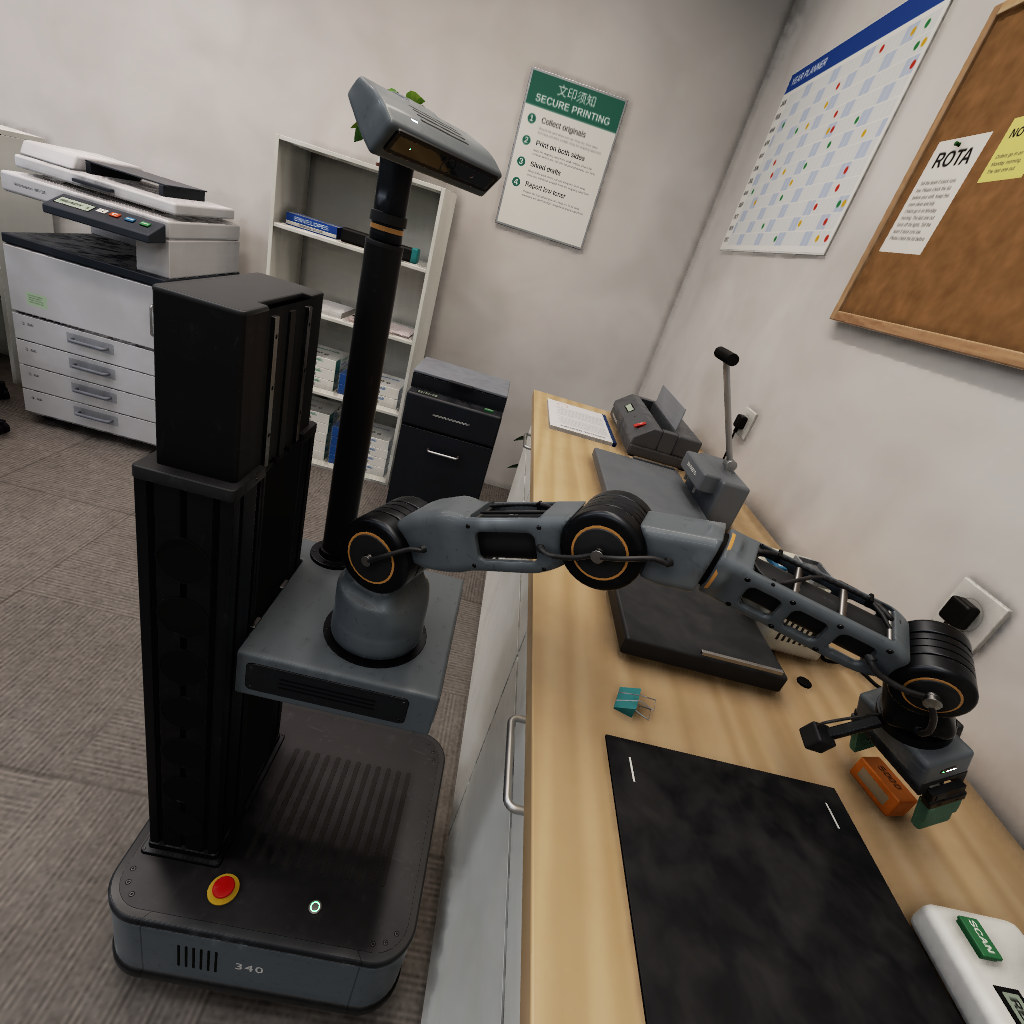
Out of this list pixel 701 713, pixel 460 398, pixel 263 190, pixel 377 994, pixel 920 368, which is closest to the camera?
pixel 701 713

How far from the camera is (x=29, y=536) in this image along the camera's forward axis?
1.795m

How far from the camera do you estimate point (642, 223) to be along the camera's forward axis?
2.545 meters

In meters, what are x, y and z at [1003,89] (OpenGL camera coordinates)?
(0.894, 0.769, -0.970)

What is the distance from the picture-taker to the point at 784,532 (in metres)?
1.284

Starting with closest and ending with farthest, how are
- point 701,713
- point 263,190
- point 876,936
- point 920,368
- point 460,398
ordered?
point 876,936, point 701,713, point 920,368, point 460,398, point 263,190

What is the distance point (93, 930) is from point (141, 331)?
207.6 centimetres

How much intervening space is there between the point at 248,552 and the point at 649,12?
9.036 feet

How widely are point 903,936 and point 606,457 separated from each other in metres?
1.063

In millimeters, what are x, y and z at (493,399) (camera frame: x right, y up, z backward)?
(-77, 470, -2227)

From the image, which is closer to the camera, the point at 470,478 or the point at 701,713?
the point at 701,713

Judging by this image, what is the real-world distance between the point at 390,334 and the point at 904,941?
8.261ft

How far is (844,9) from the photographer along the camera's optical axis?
171.3cm

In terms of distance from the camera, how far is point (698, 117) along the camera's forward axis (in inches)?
92.61

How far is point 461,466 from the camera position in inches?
90.37

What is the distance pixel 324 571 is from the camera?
0.927 metres

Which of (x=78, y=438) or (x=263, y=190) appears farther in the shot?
(x=263, y=190)

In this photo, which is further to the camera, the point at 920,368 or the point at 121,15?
the point at 121,15

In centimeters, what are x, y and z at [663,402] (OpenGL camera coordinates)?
(50.0, 36.1, -175.8)

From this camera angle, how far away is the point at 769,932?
1.529ft

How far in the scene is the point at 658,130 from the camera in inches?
93.66

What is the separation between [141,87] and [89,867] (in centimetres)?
302.9

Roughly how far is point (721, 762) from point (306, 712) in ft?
3.102
